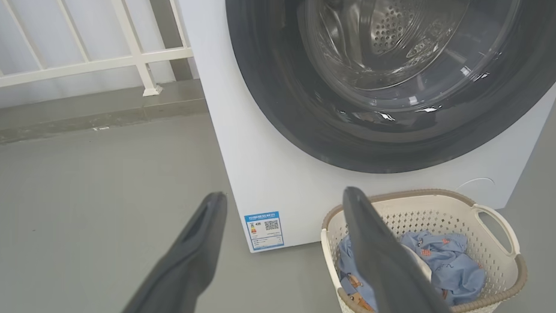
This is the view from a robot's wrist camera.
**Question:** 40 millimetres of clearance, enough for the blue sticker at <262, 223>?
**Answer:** no

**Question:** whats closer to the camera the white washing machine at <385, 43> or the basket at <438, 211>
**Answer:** the white washing machine

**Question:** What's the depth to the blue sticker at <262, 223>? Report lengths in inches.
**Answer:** 21.8 inches

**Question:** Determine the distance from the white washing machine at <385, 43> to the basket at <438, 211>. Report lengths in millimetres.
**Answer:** 327 millimetres

